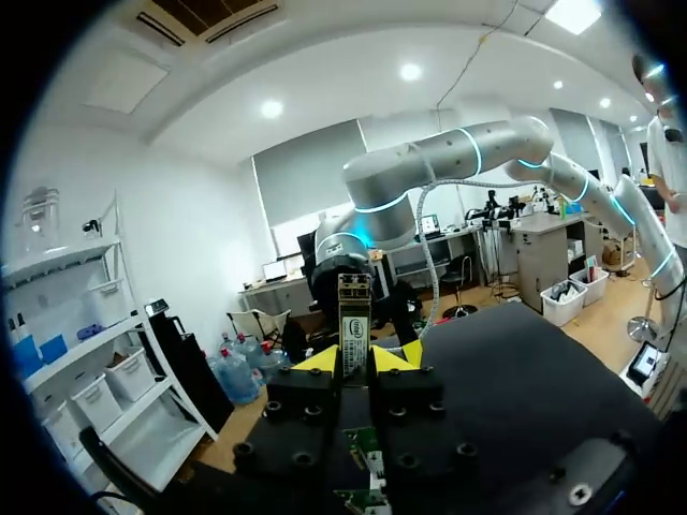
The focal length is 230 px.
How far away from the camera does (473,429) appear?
24.6cm

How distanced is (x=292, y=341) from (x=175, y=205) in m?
1.839

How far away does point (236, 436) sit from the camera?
41.27 inches

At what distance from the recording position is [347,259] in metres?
0.277

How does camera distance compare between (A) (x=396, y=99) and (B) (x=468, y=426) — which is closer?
(B) (x=468, y=426)

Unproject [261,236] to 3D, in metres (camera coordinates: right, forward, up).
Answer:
(-1.381, 3.149, 0.384)

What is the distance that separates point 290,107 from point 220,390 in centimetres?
275.9

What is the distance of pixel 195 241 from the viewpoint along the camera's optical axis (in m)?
1.938

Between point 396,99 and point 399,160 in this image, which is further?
point 396,99

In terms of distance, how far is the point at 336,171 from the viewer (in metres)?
2.837

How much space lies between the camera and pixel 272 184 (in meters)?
2.991

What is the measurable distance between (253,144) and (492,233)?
10.283ft

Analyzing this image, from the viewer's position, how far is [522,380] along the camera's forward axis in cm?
29.4

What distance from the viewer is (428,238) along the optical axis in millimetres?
2435

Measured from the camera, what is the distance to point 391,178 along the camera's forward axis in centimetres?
33.2

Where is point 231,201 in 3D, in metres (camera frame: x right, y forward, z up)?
(-1.680, 2.684, 0.838)

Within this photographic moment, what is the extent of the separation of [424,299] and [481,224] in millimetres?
1152

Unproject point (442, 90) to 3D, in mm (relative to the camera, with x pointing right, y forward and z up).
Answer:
(1125, 2088, 2184)

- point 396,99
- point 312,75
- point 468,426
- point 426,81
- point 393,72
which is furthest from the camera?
point 396,99

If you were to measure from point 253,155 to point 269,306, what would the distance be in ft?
7.483

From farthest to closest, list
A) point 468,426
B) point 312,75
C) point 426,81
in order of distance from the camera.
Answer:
point 426,81
point 312,75
point 468,426

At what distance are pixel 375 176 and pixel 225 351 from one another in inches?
69.82

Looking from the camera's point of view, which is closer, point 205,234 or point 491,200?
point 491,200
